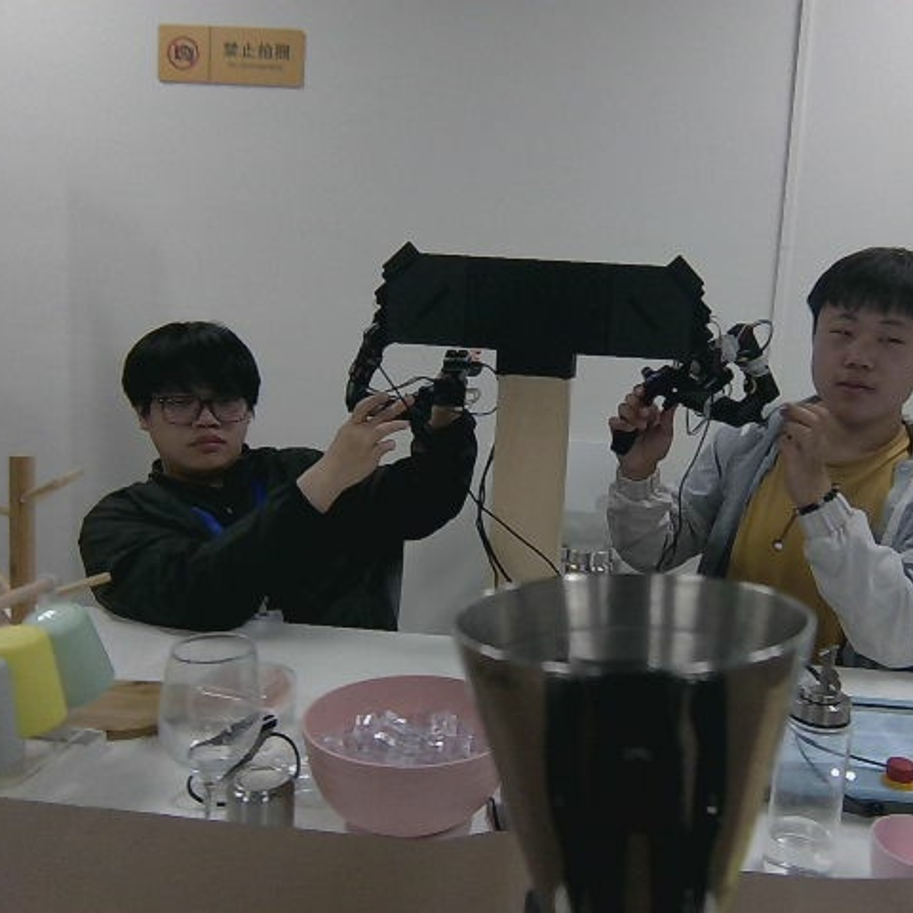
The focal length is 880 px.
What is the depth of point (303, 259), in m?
2.44
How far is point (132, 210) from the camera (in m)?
2.43
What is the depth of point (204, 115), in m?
2.39
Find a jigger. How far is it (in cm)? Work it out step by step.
Position in the image: (634, 693)
Endpoints: (489, 743), (778, 743)
Size in the image = 778 - 489 = 289 px
Real size ~ 6.9 cm
Distance from the camera = focal length * real size / size in the image = 880 * 6.9 / 289 = 21.0 cm
